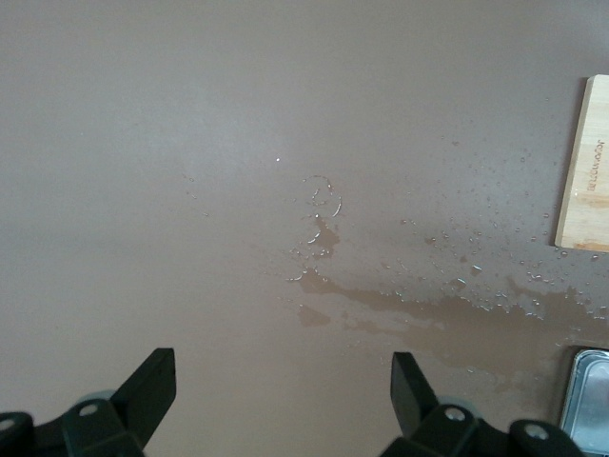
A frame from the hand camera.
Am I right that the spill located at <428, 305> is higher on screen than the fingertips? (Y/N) Y
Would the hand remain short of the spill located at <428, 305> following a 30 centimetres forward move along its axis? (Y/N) Y
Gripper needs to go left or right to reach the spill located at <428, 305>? right
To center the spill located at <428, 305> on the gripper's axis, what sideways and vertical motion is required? 19.5 centimetres to the right, 8.4 centimetres down
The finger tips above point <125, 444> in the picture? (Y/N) Y
